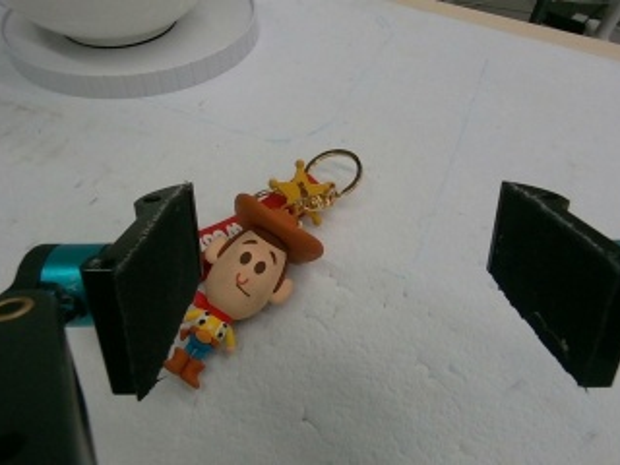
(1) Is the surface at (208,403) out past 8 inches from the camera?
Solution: no
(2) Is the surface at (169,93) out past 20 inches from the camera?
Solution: no
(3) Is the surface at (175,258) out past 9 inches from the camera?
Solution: no
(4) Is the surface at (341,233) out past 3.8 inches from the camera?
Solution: yes
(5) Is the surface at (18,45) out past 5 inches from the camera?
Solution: yes
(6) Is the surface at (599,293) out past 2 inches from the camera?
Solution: yes
